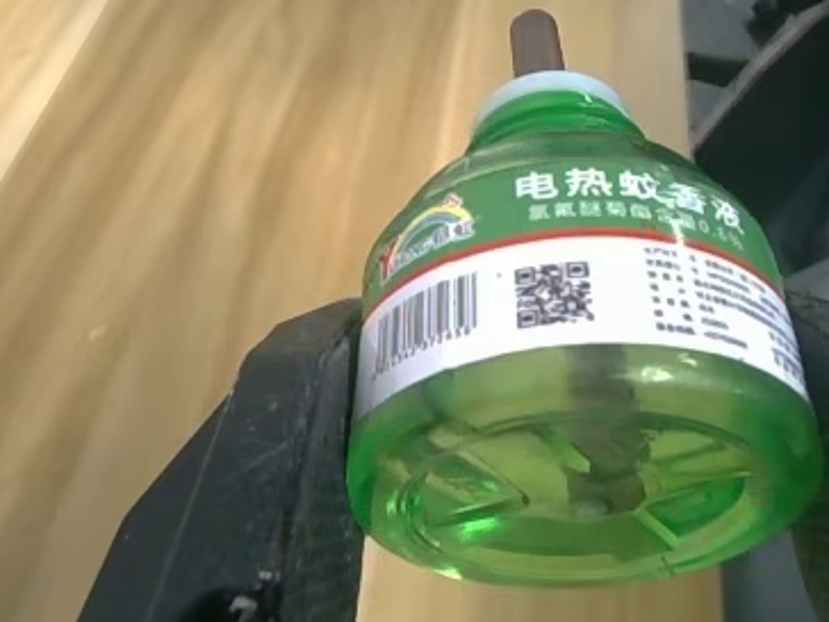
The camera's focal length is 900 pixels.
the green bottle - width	46 millimeters
